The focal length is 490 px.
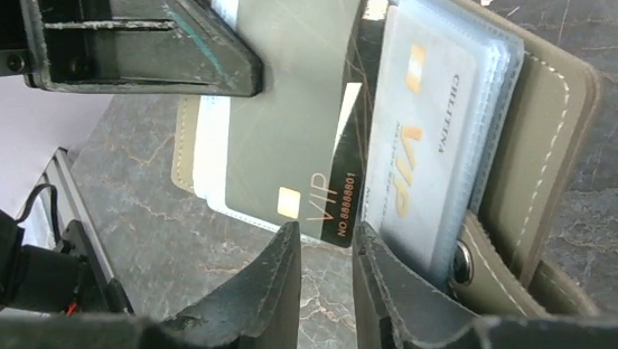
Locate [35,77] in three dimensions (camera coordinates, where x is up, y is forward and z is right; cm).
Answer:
(3.6, 18.4, -10.2)

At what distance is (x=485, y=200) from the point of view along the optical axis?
0.347 ft

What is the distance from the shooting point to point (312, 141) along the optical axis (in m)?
0.162

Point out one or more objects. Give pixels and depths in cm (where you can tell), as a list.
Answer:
- dark card [290,107]: 16.3 cm
- pale blue card [430,130]
- holder [546,120]

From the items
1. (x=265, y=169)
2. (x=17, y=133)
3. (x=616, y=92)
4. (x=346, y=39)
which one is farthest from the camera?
(x=17, y=133)

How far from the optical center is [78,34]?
18.4 centimetres

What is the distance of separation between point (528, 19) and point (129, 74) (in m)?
0.221

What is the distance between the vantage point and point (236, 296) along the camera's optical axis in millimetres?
89

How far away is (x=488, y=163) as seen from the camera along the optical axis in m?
0.104

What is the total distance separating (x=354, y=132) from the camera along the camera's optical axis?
154 mm

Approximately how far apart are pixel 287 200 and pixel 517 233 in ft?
0.292

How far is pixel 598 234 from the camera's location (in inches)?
8.23

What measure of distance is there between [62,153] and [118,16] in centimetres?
64.1

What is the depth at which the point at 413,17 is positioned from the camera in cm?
12.5

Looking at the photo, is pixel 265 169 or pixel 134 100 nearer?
pixel 265 169

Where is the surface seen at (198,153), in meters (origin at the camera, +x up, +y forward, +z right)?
(0.008, 0.187, -0.042)

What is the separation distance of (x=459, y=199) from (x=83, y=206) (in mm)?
595

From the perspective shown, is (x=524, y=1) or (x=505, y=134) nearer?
(x=505, y=134)
